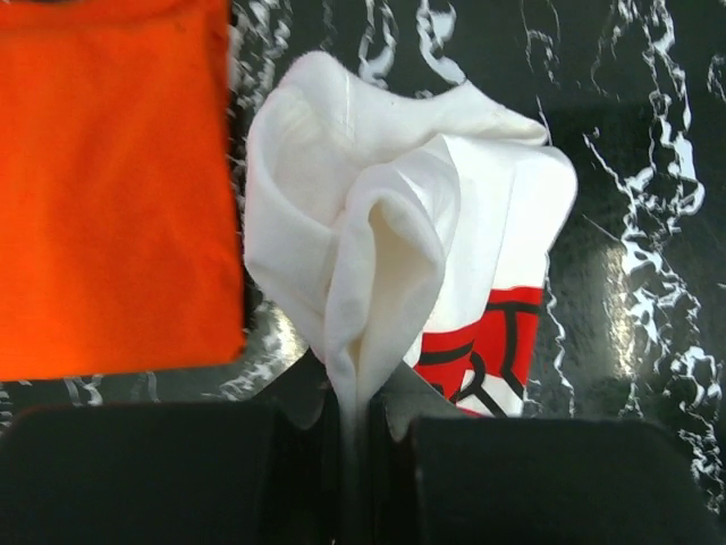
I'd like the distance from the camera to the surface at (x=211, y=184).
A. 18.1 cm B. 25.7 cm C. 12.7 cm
B. 25.7 cm
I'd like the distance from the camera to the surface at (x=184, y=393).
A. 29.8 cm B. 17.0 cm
A. 29.8 cm
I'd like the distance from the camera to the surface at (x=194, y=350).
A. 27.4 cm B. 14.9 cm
A. 27.4 cm
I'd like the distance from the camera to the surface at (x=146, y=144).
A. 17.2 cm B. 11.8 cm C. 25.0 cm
C. 25.0 cm
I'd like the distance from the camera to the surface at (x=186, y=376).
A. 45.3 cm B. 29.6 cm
B. 29.6 cm
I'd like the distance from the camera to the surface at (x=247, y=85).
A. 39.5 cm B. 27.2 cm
B. 27.2 cm
